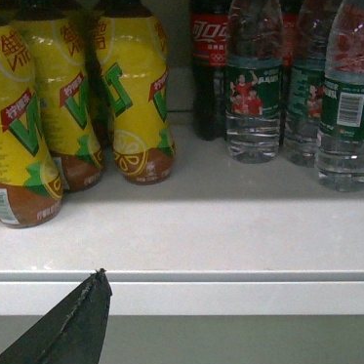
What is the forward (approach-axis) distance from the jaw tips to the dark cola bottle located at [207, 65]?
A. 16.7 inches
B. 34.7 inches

A.

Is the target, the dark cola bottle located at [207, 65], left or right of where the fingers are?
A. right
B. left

B.

